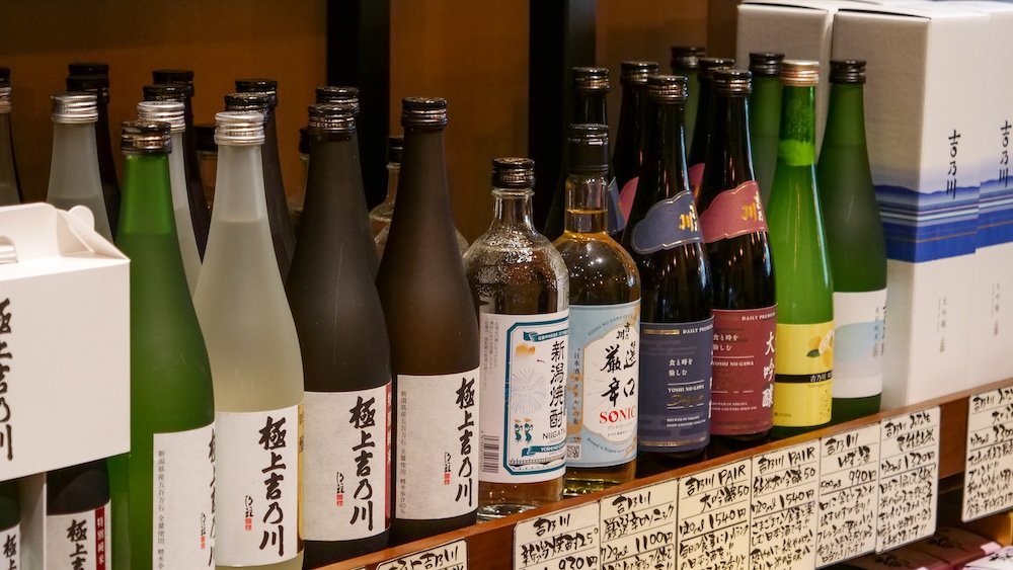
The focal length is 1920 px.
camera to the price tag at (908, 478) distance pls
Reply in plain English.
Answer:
The camera is separated from the price tag at (908, 478) by 161.6 centimetres.
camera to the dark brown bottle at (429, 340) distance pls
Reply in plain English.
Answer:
The camera is separated from the dark brown bottle at (429, 340) by 129.2 centimetres.
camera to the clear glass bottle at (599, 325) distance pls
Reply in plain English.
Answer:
The camera is separated from the clear glass bottle at (599, 325) by 136.6 centimetres.
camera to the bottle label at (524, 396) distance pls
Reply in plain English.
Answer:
The camera is separated from the bottle label at (524, 396) by 133.3 centimetres.
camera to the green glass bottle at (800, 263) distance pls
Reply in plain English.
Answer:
The camera is separated from the green glass bottle at (800, 263) by 157.9 centimetres.
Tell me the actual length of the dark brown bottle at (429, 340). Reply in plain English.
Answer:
Based on the photo, the length of the dark brown bottle at (429, 340) is estimated at 29.3 centimetres.
